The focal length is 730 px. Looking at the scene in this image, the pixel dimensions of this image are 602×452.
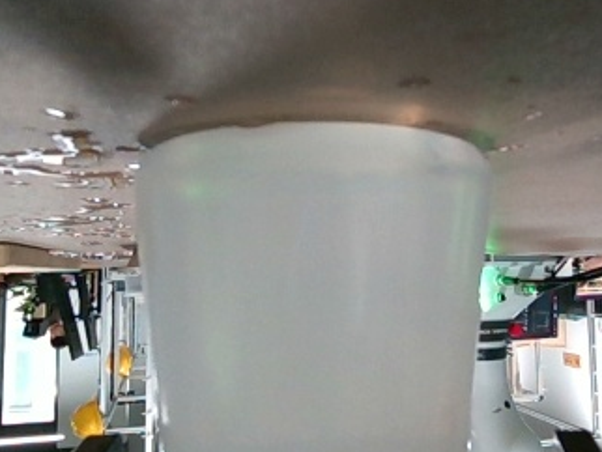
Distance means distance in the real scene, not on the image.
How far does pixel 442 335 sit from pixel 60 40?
0.078m

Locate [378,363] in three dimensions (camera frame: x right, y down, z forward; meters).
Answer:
(0.013, 0.022, 0.118)

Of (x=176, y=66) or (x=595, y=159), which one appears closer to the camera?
(x=176, y=66)

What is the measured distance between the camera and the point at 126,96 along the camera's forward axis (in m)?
0.105

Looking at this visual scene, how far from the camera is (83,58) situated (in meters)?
0.088

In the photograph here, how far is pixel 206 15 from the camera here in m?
0.073

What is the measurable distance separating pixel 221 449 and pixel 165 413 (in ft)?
0.055

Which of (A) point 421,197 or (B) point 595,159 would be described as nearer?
(A) point 421,197

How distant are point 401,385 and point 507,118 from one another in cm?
4.8

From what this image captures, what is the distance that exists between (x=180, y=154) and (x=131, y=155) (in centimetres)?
3.5

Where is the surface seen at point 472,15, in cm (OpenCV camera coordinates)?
(1.7, -2.1, 7.1)

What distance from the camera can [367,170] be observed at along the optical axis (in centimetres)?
11.5

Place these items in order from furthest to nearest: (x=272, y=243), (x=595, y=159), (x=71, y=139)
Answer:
(x=595, y=159) > (x=71, y=139) > (x=272, y=243)

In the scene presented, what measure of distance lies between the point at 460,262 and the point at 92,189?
0.119m

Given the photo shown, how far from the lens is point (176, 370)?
5.06 inches

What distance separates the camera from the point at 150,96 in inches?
4.11

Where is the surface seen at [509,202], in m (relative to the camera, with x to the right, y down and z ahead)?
(0.072, -0.008, 0.244)

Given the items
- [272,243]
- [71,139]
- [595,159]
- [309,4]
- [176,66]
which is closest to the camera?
[309,4]

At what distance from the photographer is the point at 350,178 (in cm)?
11.5

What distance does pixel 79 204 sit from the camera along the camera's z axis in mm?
249

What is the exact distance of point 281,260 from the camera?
0.380 feet

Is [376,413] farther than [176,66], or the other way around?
[376,413]
